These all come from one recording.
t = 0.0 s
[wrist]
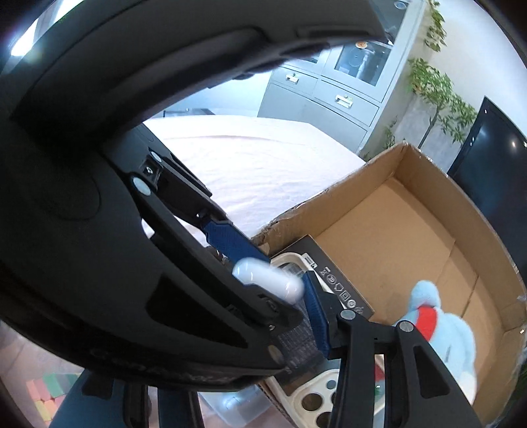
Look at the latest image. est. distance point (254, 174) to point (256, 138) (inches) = 5
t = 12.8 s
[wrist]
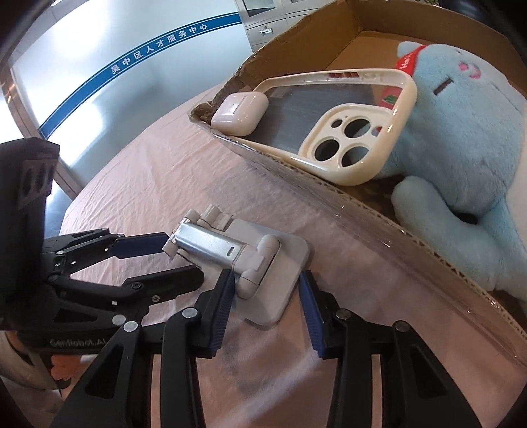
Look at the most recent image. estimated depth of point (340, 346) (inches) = 2
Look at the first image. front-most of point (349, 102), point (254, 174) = point (254, 174)
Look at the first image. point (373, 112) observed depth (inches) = 30
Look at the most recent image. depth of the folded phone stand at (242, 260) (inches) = 5
